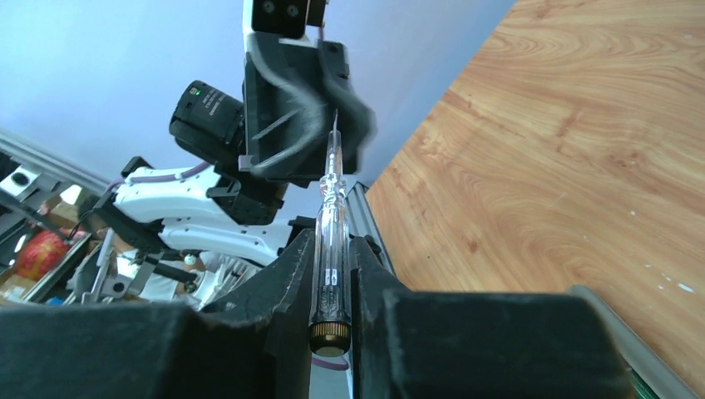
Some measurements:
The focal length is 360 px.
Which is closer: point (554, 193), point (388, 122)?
Point (554, 193)
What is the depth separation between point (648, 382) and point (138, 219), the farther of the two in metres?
0.279 m
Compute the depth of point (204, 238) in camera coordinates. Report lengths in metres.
0.495 m
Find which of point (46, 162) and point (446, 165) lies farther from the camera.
Point (46, 162)
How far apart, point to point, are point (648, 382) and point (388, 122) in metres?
0.612 m
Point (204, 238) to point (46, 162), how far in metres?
0.472 m
